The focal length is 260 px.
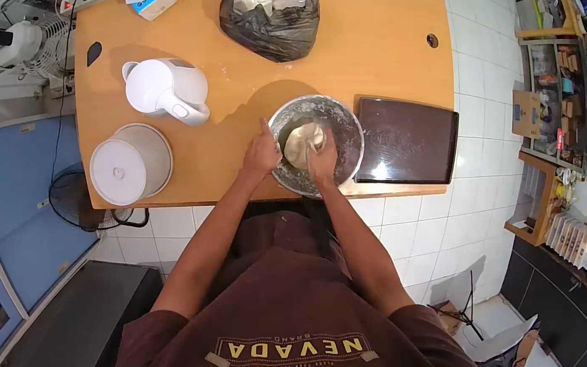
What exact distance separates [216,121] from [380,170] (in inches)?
18.91

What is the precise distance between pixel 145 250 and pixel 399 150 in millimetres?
1716

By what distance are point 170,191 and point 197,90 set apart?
290 millimetres

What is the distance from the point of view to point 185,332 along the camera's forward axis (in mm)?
237

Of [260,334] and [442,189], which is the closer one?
[260,334]

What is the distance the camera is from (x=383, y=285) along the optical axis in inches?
15.41

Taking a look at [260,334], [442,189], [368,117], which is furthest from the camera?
[442,189]

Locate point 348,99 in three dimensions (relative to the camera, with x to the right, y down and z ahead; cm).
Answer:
(15.2, -22.3, 66.2)

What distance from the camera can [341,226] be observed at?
510 mm

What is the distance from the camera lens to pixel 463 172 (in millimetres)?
1679

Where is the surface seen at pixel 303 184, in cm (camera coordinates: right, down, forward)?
(2.5, 0.3, 67.4)

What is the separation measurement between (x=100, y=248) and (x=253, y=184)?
1487 millimetres

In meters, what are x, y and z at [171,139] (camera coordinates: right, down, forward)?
(-0.325, -0.121, 0.633)

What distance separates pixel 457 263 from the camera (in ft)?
6.14

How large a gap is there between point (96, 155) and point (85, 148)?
0.22 meters

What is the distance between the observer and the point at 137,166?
0.53 metres

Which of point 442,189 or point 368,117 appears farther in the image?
point 442,189

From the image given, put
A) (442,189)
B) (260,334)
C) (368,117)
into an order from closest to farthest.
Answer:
(260,334), (368,117), (442,189)

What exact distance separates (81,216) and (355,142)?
1393mm

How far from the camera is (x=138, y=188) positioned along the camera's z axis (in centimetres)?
53.2

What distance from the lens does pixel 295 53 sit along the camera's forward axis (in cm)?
58.6

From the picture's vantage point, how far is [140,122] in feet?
1.98
